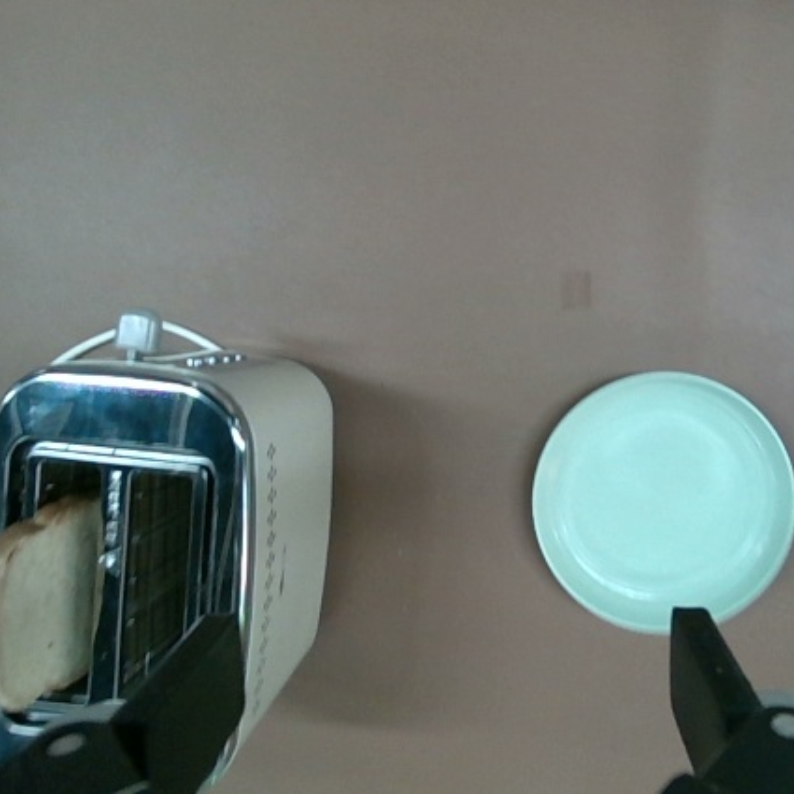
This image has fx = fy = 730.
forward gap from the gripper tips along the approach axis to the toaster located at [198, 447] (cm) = 22.9
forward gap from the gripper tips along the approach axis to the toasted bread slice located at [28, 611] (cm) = 20.6
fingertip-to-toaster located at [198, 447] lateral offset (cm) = left by 15.8
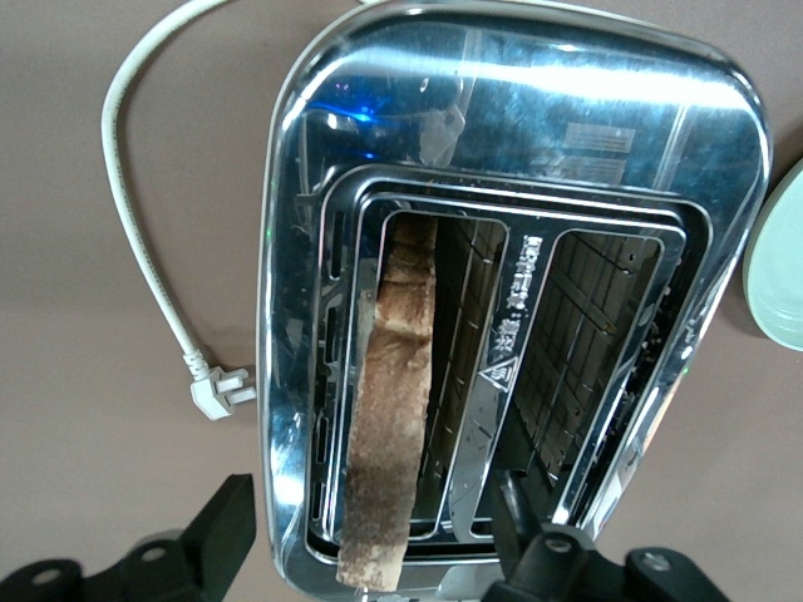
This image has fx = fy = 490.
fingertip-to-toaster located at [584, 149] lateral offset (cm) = right by 5.8
